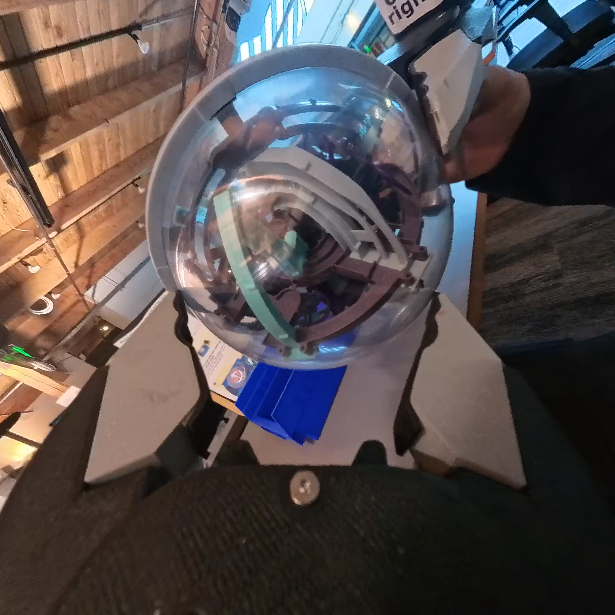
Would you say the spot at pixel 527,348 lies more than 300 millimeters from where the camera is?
yes
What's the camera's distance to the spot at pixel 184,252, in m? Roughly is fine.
Roughly 0.12 meters.
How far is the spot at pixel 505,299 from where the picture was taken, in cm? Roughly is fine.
It's 118 centimeters away.
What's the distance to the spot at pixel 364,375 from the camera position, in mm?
Around 446 millimeters.
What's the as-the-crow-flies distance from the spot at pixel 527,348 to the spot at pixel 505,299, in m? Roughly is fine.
About 0.65 meters apart.
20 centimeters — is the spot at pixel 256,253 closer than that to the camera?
yes
